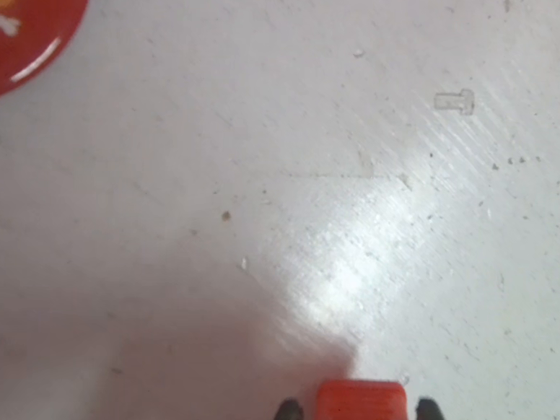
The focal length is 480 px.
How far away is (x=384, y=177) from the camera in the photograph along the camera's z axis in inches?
4.66

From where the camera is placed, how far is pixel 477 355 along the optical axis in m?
0.143

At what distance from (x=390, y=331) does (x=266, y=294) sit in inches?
1.48

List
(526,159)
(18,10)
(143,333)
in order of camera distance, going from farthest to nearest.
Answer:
(526,159) > (143,333) > (18,10)

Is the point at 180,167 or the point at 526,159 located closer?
the point at 180,167

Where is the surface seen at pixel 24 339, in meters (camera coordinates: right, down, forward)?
(-0.044, 0.021, 0.096)

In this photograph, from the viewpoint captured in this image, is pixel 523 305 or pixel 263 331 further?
pixel 523 305

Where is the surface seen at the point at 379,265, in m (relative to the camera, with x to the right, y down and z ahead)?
(0.026, 0.013, 0.123)

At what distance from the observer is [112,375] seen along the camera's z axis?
0.338ft

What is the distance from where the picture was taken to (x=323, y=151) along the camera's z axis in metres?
0.111

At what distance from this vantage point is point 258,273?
0.110 m

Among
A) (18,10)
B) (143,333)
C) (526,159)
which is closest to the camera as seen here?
(18,10)

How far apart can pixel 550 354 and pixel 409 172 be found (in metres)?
0.089

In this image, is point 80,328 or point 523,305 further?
point 523,305

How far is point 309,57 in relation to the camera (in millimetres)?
105

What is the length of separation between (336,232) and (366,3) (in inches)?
2.01

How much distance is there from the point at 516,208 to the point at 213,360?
95mm

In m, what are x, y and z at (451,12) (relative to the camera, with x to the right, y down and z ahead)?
(0.045, -0.048, 0.117)

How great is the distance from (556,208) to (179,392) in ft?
0.399

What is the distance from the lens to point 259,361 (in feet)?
0.375

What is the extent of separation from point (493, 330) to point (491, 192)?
4.1cm

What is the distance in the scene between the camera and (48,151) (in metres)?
0.091

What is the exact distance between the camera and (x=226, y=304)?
4.27 inches
